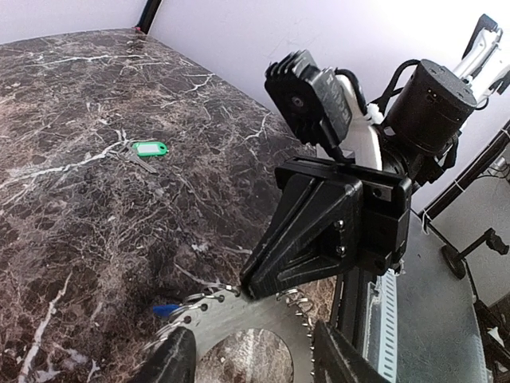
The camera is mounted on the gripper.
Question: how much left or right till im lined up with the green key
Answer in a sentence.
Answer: That's 0.134 m left.

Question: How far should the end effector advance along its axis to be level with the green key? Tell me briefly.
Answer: The green key: 0.258 m.

